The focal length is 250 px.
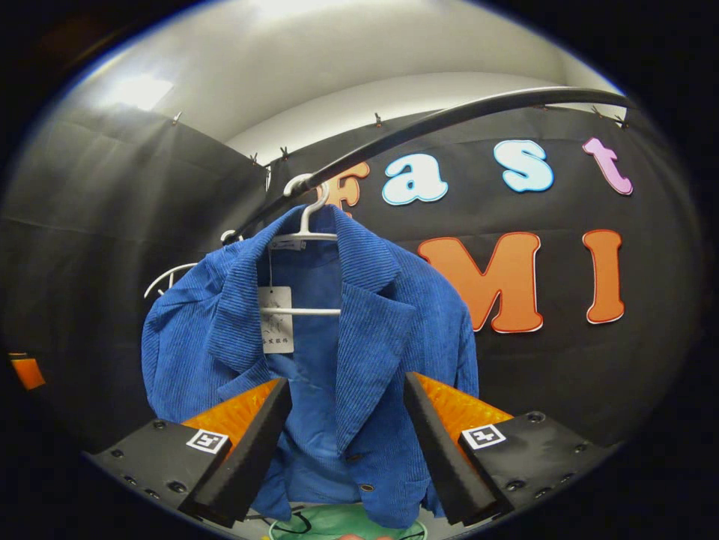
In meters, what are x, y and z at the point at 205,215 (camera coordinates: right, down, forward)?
(-0.666, -0.276, 0.865)

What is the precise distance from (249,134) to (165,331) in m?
2.406

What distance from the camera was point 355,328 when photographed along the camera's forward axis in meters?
0.250

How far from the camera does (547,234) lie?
565mm

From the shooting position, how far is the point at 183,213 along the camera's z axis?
0.769 m

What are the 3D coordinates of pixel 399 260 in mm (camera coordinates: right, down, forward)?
(49, -13, 289)

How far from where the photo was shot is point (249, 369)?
22.9cm

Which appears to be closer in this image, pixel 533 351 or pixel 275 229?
pixel 275 229

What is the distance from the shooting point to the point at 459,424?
0.079 metres

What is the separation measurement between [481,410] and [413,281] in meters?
0.207

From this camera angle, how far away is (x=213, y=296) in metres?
0.265

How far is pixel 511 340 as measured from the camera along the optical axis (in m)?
0.583

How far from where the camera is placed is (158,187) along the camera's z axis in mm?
648

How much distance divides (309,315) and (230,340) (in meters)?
0.111

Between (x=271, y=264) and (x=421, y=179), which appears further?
(x=421, y=179)

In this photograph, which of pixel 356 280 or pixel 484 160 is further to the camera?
pixel 484 160

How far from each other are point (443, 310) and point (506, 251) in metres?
0.508
